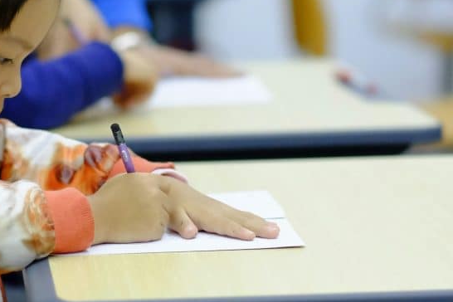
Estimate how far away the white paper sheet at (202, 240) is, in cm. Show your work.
Endpoints: (85, 253), (304, 244)
Real size ≈ 18.8 cm
Apparent size = sqrt((304 - 85)^2 + (253 - 244)^2) = 219 px
Focal length ≈ 3270 px
Distance = focal length * real size / apparent size = 3270 * 18.8 / 219 = 280.7 cm
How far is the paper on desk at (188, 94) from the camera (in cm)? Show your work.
Endpoints: (82, 113), (271, 95)
Real size ≈ 20.2 cm
Apparent size = sqrt((271 - 82)^2 + (113 - 95)^2) = 190 px
Distance = focal length * real size / apparent size = 3270 * 20.2 / 190 = 347.7 cm
